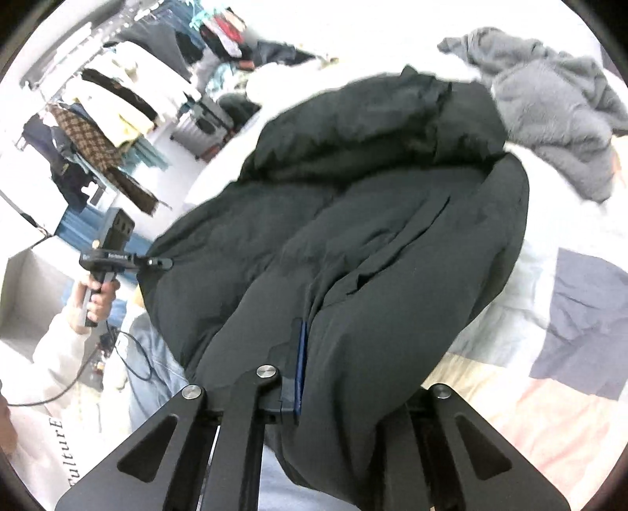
Query: Who's farther from the camera here, the surface at <375, 72> or the silver suitcase located at <198, 133>?
Result: silver suitcase located at <198, 133>
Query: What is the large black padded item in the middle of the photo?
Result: It looks like a puffy jacket or a similar padded garment.
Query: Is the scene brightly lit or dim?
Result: Brightly lit
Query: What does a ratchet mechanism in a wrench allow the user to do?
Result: It lets the handle swing back without turning the fastener, so the tool needn't be lifted off and refitted.
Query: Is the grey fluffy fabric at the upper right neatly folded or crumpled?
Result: Crumpled
